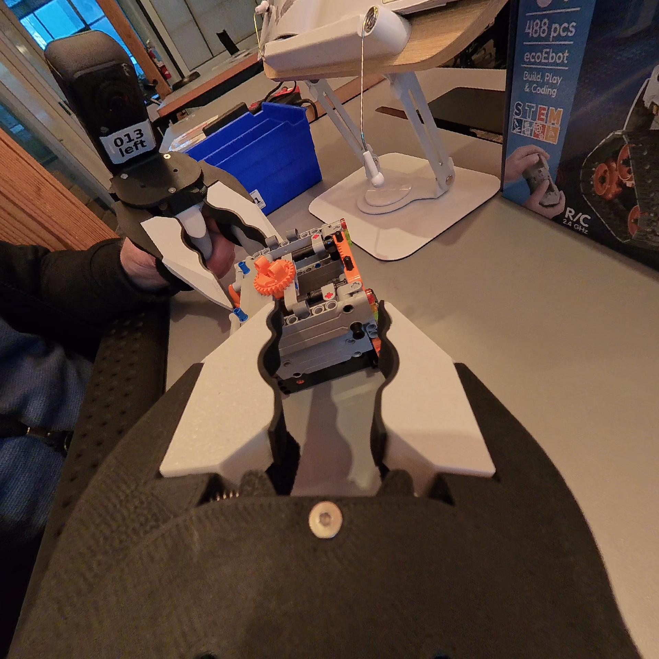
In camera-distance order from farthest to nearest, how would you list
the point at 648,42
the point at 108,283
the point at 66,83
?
1. the point at 108,283
2. the point at 66,83
3. the point at 648,42

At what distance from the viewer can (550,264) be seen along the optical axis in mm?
230

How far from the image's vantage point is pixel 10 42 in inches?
129.41

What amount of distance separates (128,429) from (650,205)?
17.30 inches

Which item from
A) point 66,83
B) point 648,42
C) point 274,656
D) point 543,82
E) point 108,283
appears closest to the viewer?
point 274,656

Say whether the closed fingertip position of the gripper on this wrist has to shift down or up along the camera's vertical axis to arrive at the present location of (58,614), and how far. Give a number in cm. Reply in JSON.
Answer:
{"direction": "down", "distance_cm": 5.8}

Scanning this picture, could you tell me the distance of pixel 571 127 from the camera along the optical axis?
198 mm

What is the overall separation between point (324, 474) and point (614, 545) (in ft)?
0.50

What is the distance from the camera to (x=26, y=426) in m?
0.27

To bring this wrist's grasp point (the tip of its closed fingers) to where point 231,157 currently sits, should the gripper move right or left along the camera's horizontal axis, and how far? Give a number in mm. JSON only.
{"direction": "left", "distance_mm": 139}

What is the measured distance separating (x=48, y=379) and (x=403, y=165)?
0.53m

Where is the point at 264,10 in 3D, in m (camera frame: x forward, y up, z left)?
(0.325, 0.375, 0.076)

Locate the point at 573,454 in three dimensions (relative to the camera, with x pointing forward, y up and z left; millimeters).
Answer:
(155, -70, -137)

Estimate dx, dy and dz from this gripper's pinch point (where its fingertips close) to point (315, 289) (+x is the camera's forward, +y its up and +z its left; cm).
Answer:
(3.6, 1.3, 1.0)

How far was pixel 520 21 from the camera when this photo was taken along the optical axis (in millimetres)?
195

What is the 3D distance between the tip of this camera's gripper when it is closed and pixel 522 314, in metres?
0.16

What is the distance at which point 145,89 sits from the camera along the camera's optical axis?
353.5cm

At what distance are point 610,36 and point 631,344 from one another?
0.586 feet

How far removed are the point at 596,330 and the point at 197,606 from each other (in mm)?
252

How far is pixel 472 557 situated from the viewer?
4.5 centimetres

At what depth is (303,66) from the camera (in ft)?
0.87

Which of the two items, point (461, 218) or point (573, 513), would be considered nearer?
point (573, 513)

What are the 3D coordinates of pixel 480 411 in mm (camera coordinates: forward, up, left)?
(75, -22, -41)

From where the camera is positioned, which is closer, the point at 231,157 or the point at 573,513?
the point at 573,513

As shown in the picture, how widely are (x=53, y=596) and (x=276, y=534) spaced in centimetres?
3.5

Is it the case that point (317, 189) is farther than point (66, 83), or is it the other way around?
point (317, 189)

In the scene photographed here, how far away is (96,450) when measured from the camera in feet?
0.85
